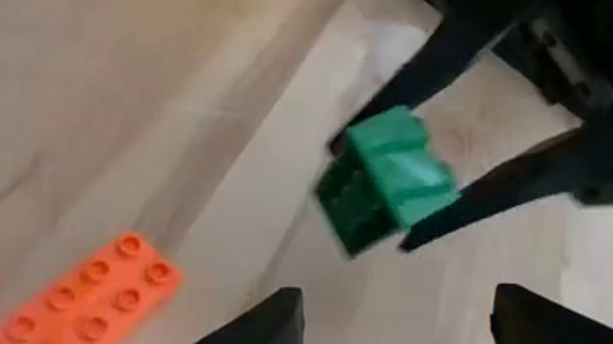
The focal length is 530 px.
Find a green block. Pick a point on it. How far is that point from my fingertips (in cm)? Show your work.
Where the fingertips would meet: at (398, 304), depth ≈ 10.9 cm
Green block: at (383, 178), depth ≈ 15.4 cm
Forward = object depth - fingertip depth = 15.4 - 10.9 = 4.5 cm
Right of the fingertips ≈ 0.0 cm
Down from the fingertips ≈ -2.9 cm
Straight-line distance = √(forward² + right² + down²) = √(4.5² + 0.0² + (-2.9)²) = 5.4 cm
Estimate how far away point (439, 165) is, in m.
0.156
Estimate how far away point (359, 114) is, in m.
0.164
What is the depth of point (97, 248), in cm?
22.1
